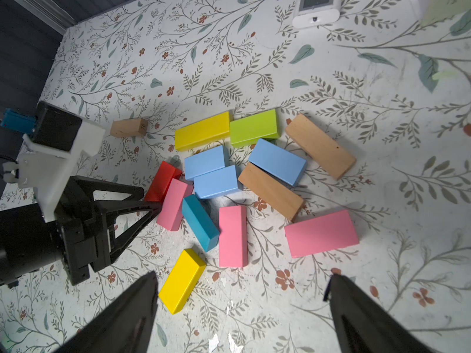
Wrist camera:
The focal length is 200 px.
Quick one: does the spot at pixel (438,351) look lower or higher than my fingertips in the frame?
In the frame, the spot at pixel (438,351) appears lower than the fingertips.

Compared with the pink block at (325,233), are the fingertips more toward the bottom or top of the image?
The fingertips are closer to the bottom edge than the pink block at (325,233).

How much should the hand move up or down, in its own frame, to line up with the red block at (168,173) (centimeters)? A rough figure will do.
The up/down move of the end effector in its own frame that lines it up with the red block at (168,173) is 4cm down.

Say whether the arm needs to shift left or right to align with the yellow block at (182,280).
My answer: left.

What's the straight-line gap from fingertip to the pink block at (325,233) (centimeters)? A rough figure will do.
It's 11cm.

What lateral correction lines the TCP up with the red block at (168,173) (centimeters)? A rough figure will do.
It's 11cm left.

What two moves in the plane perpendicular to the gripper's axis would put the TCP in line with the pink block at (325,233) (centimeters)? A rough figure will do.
The in-plane displacement from the gripper axis to the pink block at (325,233) amounts to 7cm right and 4cm down.

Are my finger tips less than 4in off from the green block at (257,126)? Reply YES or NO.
NO

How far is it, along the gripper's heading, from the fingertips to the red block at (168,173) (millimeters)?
About 184mm, forward only.

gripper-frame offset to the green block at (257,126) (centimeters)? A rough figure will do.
Move the gripper 1cm right, 3cm up and 17cm forward.

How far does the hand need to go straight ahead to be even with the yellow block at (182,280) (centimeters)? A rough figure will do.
Something like 9cm.

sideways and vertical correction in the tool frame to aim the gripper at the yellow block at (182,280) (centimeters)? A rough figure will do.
The gripper should go 7cm left and 12cm down.

